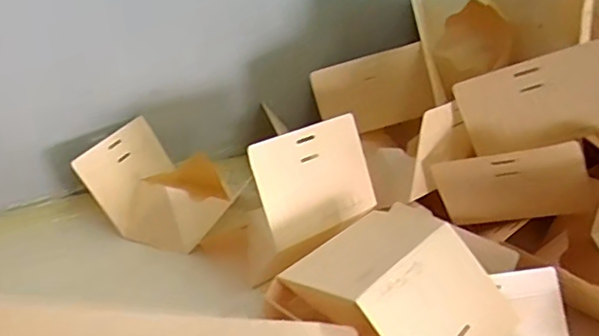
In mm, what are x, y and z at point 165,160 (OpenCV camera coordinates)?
(-157, -9, 691)

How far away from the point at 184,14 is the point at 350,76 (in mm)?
334

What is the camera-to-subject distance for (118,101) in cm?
84.5

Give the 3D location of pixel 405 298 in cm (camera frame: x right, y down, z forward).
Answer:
(7.3, 9.0, 40.7)

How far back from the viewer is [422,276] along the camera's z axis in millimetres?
425

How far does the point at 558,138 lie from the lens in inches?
20.20

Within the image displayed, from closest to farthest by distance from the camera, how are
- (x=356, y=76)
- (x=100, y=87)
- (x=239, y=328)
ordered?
(x=239, y=328)
(x=356, y=76)
(x=100, y=87)

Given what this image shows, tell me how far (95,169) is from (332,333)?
0.399m

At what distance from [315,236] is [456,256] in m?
0.134

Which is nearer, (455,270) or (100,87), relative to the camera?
(455,270)

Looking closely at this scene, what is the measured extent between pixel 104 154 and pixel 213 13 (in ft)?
0.986

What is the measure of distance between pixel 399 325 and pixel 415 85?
1.049ft

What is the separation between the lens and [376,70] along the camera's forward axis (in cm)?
64.8

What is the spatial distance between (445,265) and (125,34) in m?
0.640

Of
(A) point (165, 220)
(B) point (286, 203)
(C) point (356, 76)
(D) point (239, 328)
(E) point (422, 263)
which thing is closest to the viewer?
(D) point (239, 328)

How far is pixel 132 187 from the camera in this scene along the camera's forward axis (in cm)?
64.3

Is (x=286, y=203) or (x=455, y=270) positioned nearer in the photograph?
(x=455, y=270)

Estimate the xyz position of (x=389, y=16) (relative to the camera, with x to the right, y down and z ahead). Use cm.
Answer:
(12.1, -20.5, 79.3)

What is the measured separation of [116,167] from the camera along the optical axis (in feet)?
2.071

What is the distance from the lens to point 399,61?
2.095 ft

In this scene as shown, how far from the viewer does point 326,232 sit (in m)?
0.538

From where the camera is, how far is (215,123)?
776 mm

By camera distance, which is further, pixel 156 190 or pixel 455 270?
pixel 156 190
